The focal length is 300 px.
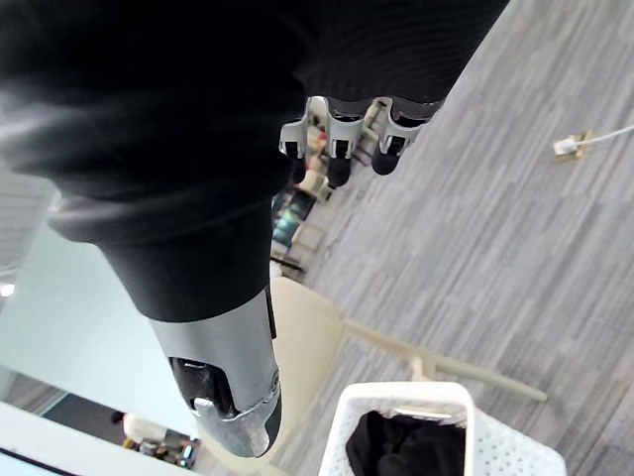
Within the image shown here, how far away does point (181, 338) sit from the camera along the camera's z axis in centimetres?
6.9

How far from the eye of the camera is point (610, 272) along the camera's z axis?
2.317 ft

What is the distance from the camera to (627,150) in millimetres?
792

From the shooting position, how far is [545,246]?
903mm

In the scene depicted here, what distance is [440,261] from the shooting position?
1378 millimetres

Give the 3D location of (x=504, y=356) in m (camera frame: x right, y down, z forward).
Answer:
(0.562, 0.308, 0.860)

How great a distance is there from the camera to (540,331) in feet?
2.623

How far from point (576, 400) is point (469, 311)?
1.416 feet

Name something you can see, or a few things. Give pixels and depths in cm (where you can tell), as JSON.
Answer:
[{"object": "basket", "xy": [500, 450]}, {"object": "clothes", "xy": [406, 446], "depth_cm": 41.0}]

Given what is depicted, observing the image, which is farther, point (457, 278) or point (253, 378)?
point (457, 278)

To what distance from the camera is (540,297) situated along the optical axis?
84.3cm

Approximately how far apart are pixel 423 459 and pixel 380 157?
39.4 cm

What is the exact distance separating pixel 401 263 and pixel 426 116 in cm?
166.4

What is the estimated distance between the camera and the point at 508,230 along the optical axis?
3.517 ft

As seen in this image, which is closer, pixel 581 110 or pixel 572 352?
pixel 572 352

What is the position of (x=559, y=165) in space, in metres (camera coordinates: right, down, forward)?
(0.833, -0.278, 0.994)

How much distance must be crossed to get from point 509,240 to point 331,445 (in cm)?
95.8

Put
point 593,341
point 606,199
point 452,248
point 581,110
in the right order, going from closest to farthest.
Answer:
1. point 593,341
2. point 606,199
3. point 581,110
4. point 452,248
